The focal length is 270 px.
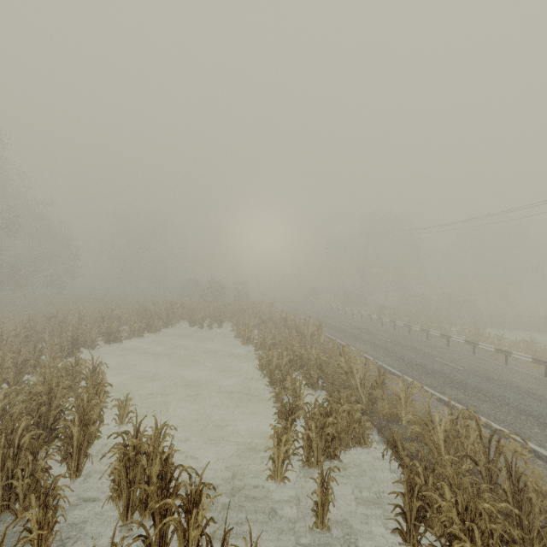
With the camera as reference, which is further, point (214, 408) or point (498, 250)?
point (498, 250)

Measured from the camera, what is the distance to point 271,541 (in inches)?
205

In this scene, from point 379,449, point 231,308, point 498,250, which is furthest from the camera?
point 498,250

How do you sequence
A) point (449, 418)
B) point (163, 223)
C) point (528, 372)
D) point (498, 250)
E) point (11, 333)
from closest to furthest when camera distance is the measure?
point (449, 418), point (11, 333), point (528, 372), point (498, 250), point (163, 223)

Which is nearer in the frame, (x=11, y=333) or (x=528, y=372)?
(x=11, y=333)

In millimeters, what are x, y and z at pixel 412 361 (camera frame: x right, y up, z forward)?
(7601, -4795, 14969)

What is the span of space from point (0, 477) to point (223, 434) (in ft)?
17.7

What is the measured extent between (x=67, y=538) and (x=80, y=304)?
1268 inches

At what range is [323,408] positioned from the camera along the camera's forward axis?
7.30m

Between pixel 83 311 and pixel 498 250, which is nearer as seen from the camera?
pixel 83 311

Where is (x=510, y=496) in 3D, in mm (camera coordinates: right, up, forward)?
(4163, -3908, 4801)

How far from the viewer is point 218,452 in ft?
26.2

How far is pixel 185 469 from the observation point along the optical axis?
183 inches

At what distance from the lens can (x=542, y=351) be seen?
17.5 m

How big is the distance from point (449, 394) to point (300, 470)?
7.17m

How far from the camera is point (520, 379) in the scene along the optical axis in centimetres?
1283

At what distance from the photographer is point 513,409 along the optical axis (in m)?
9.62

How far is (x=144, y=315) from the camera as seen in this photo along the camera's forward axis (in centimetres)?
2152

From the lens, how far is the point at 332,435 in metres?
7.33
